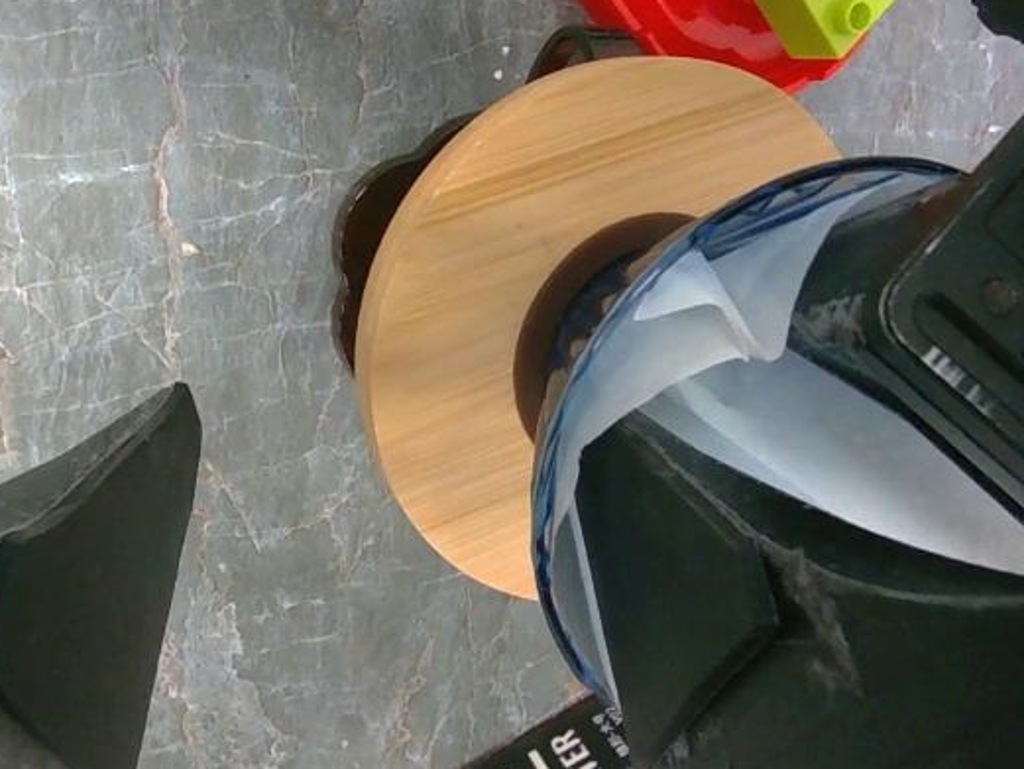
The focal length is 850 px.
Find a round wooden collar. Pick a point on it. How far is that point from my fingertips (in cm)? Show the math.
Where the fingertips would meet: pixel (381, 403), depth ≈ 15.0 cm
Round wooden collar: pixel (629, 138), depth ≈ 15.5 cm
Forward = object depth − fingertip depth = 15.5 − 15.0 = 0.5 cm
Right of the fingertips ≈ 4.5 cm
Down from the fingertips ≈ -4.8 cm
Distance = √(forward² + right² + down²) = √(0.5² + 4.5² + (-4.8)²) = 6.6 cm
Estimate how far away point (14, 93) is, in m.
0.21
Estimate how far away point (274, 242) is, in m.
0.24
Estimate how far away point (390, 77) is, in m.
0.24
